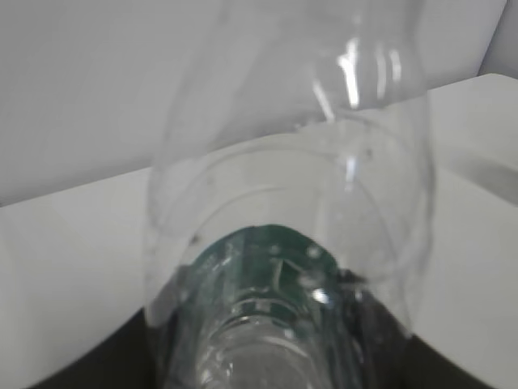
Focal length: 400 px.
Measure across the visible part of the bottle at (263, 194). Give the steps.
True size ≈ 21.9 cm
Edge pixels: (149, 194), (432, 194)
Apparent size = 432 − 149 = 283 px
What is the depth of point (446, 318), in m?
0.210
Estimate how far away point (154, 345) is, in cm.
7.7
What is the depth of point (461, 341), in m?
0.198
